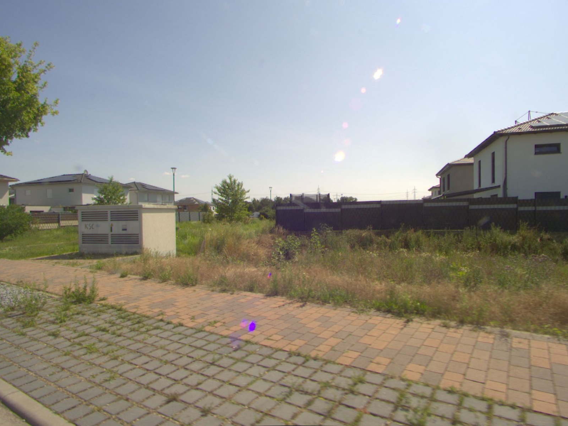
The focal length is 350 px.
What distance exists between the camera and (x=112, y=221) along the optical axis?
41.9 feet

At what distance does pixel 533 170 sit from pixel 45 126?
2587cm

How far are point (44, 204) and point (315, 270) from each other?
55.6 m

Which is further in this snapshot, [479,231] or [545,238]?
[479,231]

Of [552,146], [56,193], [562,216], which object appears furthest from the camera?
[56,193]

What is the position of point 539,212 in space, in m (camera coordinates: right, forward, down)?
(14.27, 19.12, -0.03)

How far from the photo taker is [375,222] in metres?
22.0

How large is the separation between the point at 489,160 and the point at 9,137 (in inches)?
1125

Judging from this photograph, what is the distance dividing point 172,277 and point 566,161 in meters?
25.1

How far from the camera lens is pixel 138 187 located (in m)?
62.8

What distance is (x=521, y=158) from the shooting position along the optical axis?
2248cm

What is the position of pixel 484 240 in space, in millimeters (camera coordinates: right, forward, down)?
(10640, 18153, 1389)

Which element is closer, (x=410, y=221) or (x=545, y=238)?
(x=545, y=238)

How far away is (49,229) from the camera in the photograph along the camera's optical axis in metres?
26.5

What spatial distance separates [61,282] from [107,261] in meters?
2.95

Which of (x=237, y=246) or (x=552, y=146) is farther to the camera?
(x=552, y=146)

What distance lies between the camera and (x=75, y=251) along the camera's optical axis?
530 inches

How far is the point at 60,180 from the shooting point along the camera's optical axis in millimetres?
50190

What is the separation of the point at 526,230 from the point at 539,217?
2.16 m

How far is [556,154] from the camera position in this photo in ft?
71.7

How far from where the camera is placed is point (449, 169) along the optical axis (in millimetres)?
38998

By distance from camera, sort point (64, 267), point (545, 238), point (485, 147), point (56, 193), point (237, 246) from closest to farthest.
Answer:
point (64, 267) < point (237, 246) < point (545, 238) < point (485, 147) < point (56, 193)

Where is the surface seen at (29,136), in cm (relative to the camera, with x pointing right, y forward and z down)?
(-507, 711, -146)
